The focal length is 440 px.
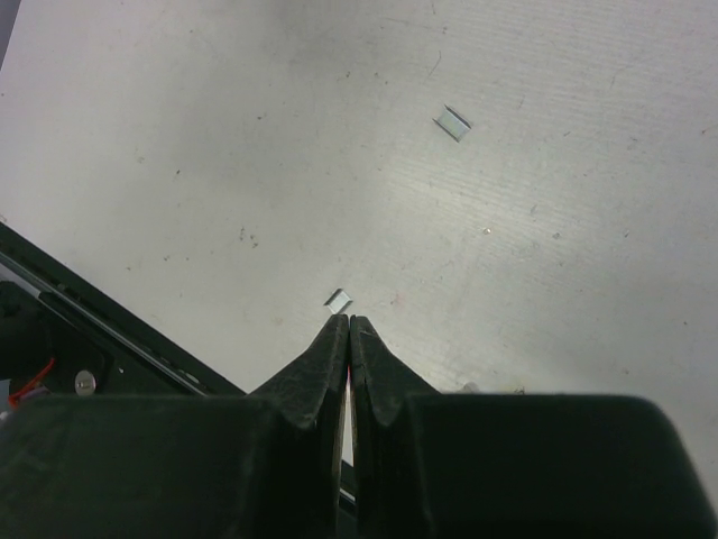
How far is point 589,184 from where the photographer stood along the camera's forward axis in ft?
0.879

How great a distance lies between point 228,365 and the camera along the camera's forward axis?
37.1 centimetres

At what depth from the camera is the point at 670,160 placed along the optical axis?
0.825 feet

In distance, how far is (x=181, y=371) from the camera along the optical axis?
39.2 cm

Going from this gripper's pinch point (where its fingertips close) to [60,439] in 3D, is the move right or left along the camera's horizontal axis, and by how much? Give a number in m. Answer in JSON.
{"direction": "left", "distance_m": 0.018}

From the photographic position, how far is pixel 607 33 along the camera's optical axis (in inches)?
10.57

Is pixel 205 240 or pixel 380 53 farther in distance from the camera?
pixel 205 240

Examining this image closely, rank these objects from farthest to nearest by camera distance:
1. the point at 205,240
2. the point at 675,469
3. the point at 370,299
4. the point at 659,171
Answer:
the point at 205,240 → the point at 370,299 → the point at 659,171 → the point at 675,469

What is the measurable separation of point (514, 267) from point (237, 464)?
0.898 feet

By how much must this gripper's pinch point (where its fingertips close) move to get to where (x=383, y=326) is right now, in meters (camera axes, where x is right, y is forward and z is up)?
(0.022, 0.167, -0.023)

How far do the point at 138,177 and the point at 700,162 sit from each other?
0.446 meters

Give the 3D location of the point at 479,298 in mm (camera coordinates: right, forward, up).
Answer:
(81, 291, -20)

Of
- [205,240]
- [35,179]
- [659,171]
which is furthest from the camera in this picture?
[35,179]

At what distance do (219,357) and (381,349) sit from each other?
0.299m

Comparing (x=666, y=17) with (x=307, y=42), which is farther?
(x=307, y=42)

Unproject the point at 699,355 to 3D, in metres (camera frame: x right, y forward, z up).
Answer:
(0.189, 0.241, -0.048)

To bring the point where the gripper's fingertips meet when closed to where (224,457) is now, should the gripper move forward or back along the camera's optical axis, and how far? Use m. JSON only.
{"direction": "back", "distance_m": 0.118}

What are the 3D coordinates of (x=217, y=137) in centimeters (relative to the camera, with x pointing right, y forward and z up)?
(-12.4, 39.0, 11.5)

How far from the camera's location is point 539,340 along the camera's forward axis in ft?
0.900

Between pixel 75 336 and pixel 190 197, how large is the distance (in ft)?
0.630

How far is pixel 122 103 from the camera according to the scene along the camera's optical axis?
0.443 meters

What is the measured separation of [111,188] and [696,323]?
493mm

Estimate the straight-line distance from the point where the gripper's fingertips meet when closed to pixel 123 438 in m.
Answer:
0.119

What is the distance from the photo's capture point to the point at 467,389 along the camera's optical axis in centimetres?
29.1

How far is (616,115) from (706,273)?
104 millimetres

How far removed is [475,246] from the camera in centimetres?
29.4

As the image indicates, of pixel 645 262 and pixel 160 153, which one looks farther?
pixel 160 153
